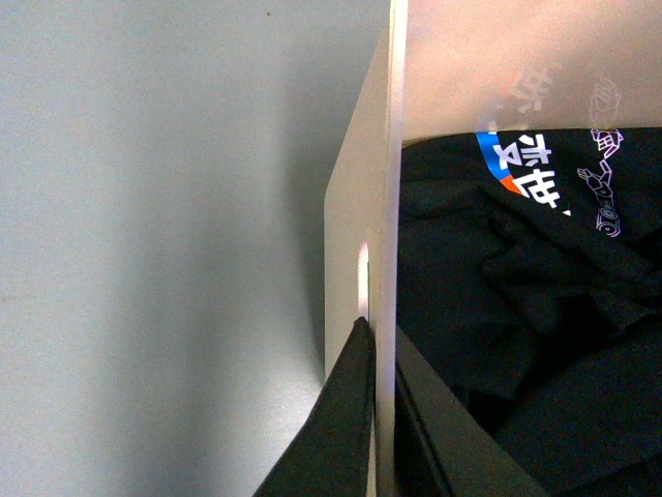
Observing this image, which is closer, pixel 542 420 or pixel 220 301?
pixel 542 420

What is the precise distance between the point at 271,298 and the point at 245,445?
0.114 metres

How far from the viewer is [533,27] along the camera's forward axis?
0.174 metres

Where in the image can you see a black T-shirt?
(538, 312)

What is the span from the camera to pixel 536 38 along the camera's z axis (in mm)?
182

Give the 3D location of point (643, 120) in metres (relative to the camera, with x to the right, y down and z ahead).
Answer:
(0.207, -0.089, 0.271)

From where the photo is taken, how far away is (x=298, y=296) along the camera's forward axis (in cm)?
33.4

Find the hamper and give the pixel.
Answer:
[352,207]

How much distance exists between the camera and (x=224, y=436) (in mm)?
316

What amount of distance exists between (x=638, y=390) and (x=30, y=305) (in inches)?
16.54

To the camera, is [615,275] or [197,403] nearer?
[615,275]

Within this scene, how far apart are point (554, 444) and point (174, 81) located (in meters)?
0.385

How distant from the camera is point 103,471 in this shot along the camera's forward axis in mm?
305

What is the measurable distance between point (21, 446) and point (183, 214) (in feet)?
0.681

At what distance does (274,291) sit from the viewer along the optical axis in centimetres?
33.3

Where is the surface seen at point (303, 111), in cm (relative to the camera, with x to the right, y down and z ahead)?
(-2.4, -12.4, 35.6)

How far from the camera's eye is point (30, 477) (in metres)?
0.300

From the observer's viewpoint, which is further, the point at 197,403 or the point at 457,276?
the point at 197,403

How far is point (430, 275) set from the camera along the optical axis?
0.267 meters
